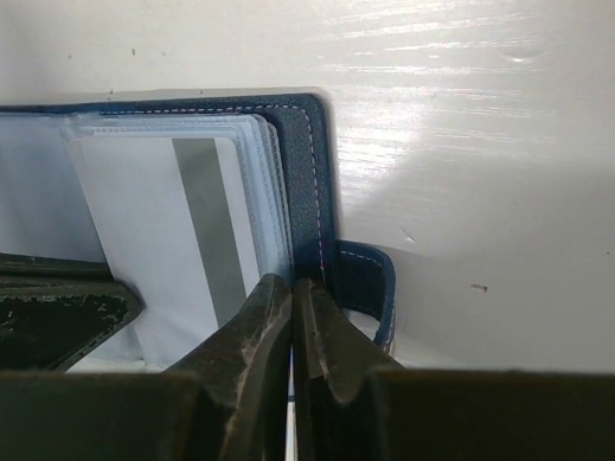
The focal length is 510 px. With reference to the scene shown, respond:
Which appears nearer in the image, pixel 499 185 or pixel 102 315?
pixel 499 185

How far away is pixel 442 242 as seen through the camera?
0.424 feet

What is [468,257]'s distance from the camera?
12.8 centimetres

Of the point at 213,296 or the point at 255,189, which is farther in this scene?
the point at 213,296

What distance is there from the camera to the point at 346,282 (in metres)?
0.144

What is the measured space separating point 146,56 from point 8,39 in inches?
2.43

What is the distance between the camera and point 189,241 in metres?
0.158

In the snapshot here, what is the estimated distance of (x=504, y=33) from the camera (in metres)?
0.105

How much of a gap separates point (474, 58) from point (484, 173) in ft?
0.084

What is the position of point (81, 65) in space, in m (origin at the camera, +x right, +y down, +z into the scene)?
(-0.073, -0.053, 0.162)

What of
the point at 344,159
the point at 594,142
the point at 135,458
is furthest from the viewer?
the point at 344,159

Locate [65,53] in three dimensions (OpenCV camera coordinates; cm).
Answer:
(-7.8, -5.7, 16.3)

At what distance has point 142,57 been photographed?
150mm

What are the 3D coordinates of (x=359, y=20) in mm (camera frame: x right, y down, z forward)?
(12, -48, 117)

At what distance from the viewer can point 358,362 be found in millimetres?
84

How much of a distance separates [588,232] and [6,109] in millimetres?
195

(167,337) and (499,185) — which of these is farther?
(167,337)

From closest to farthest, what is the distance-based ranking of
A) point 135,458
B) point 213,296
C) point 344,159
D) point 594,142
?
1. point 135,458
2. point 594,142
3. point 344,159
4. point 213,296

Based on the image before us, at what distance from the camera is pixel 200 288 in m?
0.165

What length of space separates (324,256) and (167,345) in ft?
0.262

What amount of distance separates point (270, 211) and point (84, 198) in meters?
0.078

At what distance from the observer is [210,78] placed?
14.2cm
